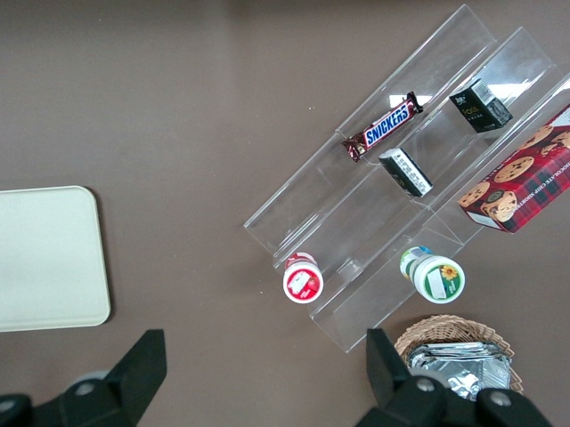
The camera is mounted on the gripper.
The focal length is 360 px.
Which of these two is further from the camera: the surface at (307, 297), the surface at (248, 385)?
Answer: the surface at (248, 385)
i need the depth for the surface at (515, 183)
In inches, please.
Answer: 15 in
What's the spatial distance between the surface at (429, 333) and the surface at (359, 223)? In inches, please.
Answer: 9 in
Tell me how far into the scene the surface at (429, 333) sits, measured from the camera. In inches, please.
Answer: 24 in
